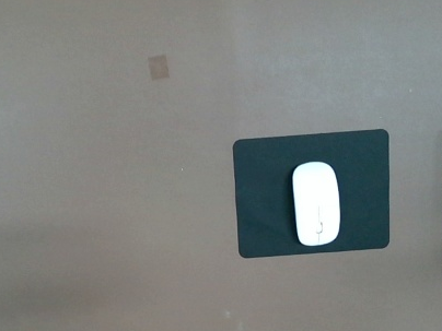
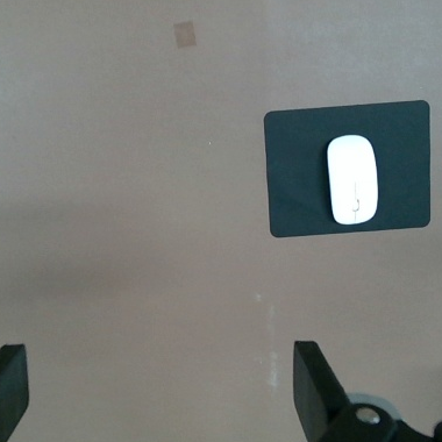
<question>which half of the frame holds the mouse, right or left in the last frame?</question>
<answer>right</answer>
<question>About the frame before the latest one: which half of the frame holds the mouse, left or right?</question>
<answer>right</answer>
